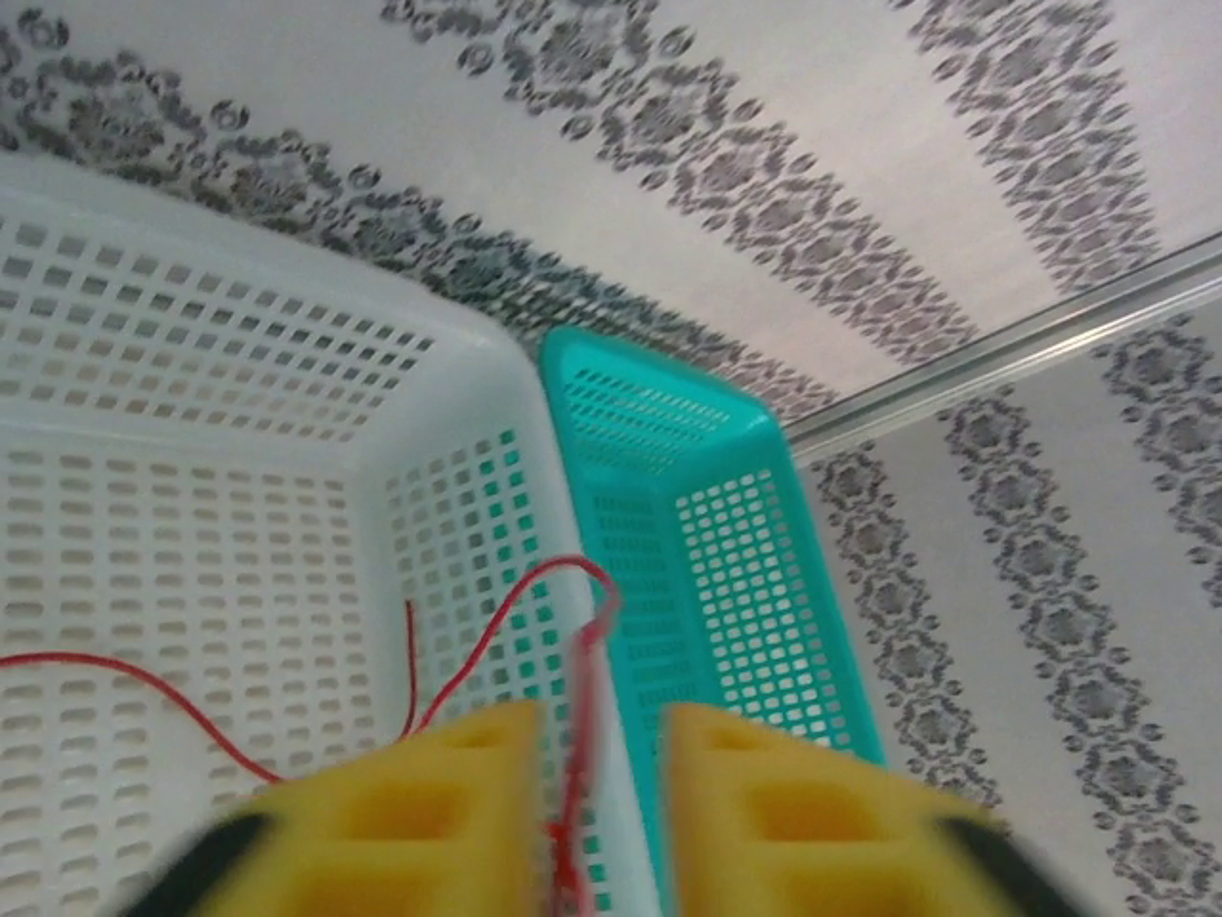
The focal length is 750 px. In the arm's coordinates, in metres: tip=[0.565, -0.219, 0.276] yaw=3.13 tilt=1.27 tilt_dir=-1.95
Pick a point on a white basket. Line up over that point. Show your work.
White basket: at (191, 383)
Where the gripper would land: left of the picture
Offset right in the picture ≈ -0.015 m, after correcting for the viewing angle (in raw pixels, the point is right of the landing spot)
Offset up in the picture ≈ 0.176 m
Picture right, in the arm's axes = (cos(yaw), sin(yaw)) = (cos(3.13), sin(3.13)) = (-1.000, 0.012)
Picture up, in the arm's axes = (-sin(yaw), cos(yaw)) = (-0.012, -1.000)
Move = offset right × picture right + offset up × picture up = -0.015 × (-1.000, 0.012) + 0.176 × (-0.012, -1.000) = (0.013, -0.176) m
Target = tip + move = (0.565, -0.219) + (0.013, -0.176) = (0.578, -0.395) m
Distance to move = √(0.013² + (-0.176)²) = 0.176 m
Already lined up (within 0.02 m)? 0.176 ≥ 0.02, so no
